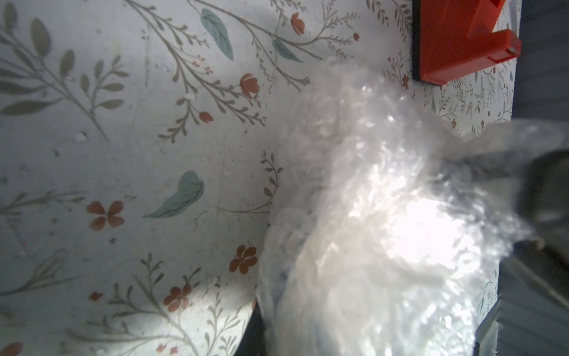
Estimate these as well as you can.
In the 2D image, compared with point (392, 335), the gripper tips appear higher.
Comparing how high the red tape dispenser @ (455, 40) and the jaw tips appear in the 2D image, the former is higher.
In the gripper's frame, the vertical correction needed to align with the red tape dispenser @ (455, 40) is 11.0 cm up.
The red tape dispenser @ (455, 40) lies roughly 24.0 cm from the fingertips.
